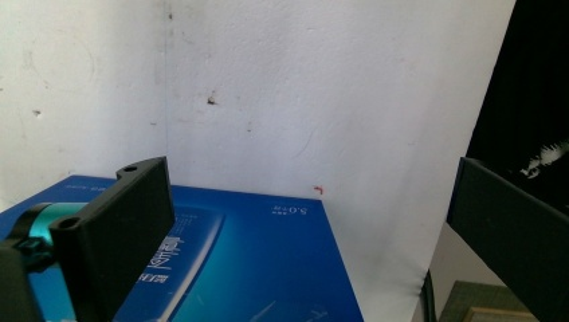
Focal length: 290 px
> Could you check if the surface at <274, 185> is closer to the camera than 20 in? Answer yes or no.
Yes
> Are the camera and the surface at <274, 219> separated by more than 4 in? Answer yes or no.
Yes
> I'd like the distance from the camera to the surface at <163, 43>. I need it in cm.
It's 24.7 cm away.
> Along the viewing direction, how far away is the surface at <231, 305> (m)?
Estimated at 0.157 m.
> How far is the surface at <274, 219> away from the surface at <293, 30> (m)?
The distance is about 0.164 m.
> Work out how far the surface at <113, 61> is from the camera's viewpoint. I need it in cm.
It's about 24.9 cm away.
